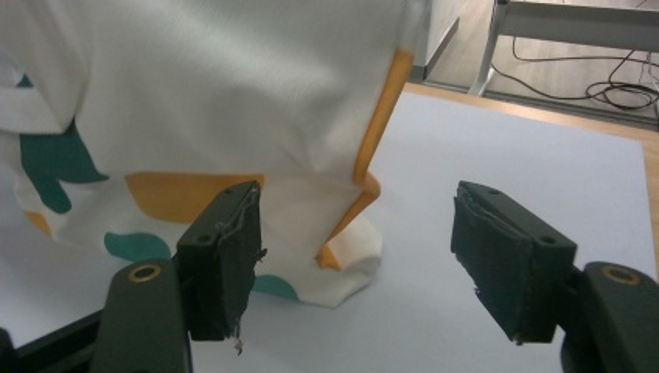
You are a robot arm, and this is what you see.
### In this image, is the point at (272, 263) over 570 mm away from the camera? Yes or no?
no

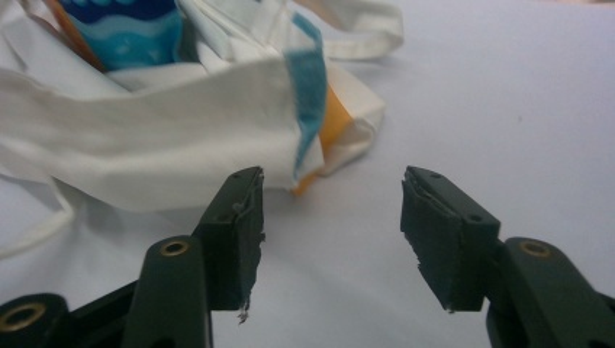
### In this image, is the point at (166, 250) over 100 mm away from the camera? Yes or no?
no

